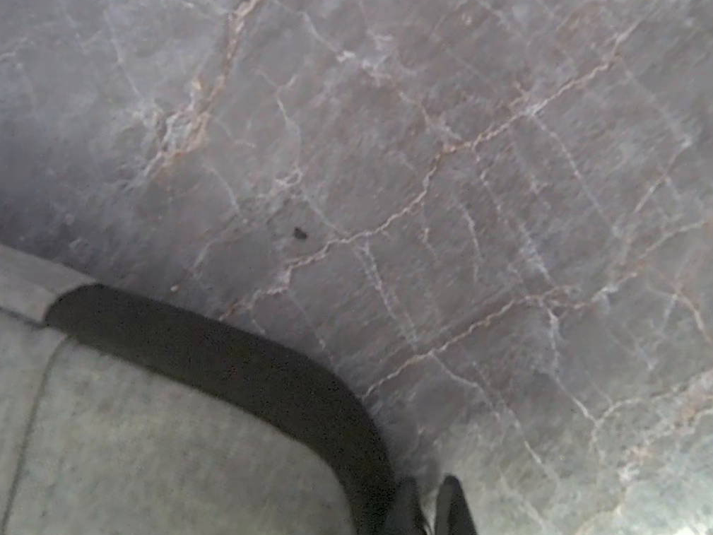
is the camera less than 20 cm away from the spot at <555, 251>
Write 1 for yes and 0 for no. 1
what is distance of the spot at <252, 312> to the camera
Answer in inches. Estimated at 4.7 in.
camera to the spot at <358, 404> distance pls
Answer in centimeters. I'd estimate 11.4 cm.
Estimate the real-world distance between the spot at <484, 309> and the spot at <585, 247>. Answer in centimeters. It's about 2.5 cm.
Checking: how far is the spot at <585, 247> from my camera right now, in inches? 3.8 in, roughly.
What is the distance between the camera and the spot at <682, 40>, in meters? 0.088 m from the camera.
